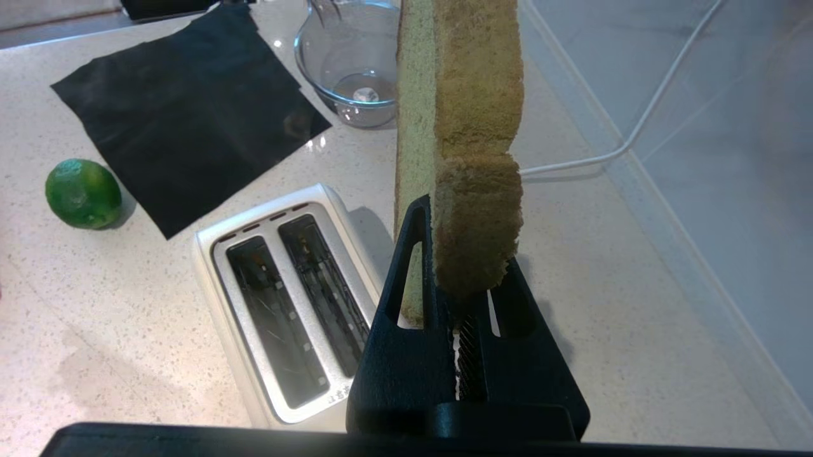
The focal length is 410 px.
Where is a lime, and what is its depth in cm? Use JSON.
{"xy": [83, 194], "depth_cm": 43.5}
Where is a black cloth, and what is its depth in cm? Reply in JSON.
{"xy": [195, 113], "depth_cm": 55.0}
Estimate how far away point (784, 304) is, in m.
0.442
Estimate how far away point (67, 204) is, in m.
0.431
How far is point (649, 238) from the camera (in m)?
0.554
